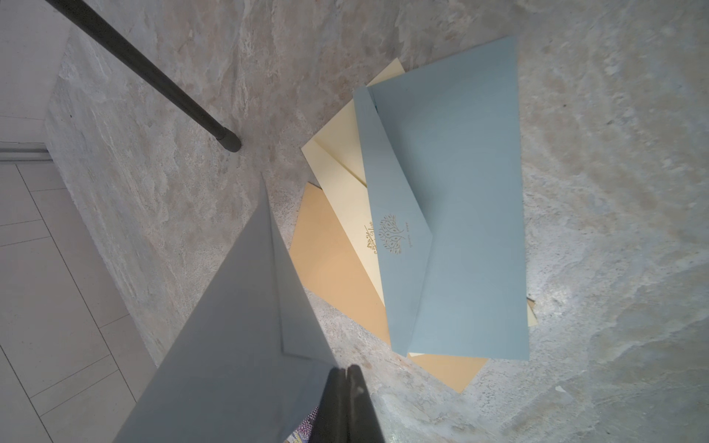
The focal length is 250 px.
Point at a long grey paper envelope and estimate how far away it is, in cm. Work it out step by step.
Pixel: (449, 106)
Edges: (441, 60), (455, 355)
Size in the image = √((455 − 441)² + (355 − 60)²) = 295 px
True size ≈ 22.9 cm
Distance = focal length × true size / size in the image = 250 × 22.9 / 295 = 19.4 cm
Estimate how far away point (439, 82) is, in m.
0.18
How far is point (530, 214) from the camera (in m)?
0.18
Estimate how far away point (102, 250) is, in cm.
54.3
